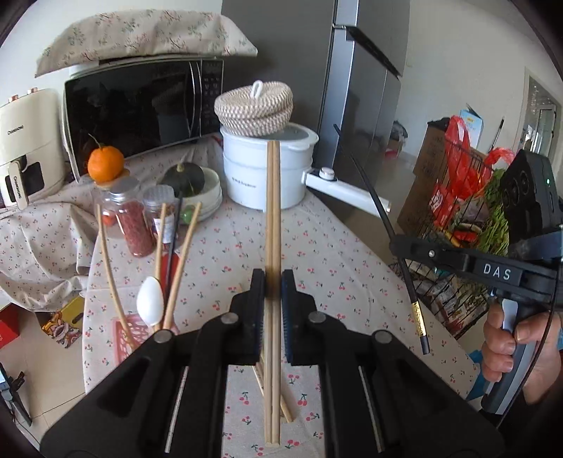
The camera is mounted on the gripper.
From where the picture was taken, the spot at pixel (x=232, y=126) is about 39.7 cm away.
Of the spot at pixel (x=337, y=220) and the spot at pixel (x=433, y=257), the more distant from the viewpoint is the spot at pixel (x=337, y=220).
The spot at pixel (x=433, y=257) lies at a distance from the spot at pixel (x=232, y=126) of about 39.8 cm.
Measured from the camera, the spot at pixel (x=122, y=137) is 41.0 cm away.
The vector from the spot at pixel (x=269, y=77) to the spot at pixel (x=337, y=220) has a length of 52.0 cm.
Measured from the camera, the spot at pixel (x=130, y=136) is 42.8 cm away.
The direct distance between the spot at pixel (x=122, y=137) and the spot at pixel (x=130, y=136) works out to 2.3 cm.
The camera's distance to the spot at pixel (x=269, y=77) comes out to 61.6 cm.
